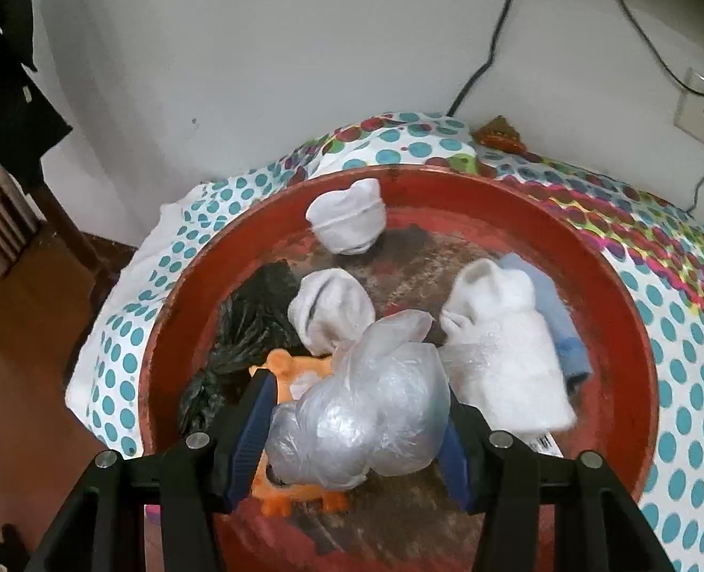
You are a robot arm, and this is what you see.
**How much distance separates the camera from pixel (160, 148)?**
around 0.587 m

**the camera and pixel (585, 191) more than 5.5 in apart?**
yes

